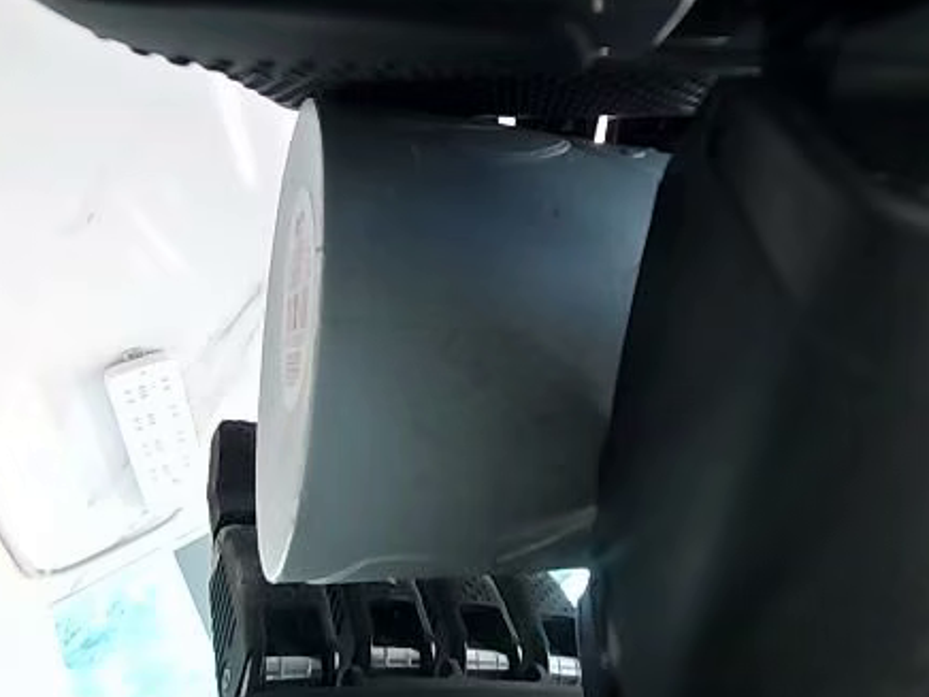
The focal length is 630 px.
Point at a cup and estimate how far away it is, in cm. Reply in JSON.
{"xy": [444, 367], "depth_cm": 6.8}
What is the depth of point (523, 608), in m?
0.150
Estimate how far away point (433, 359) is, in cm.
6.8
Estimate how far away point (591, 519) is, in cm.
7.3
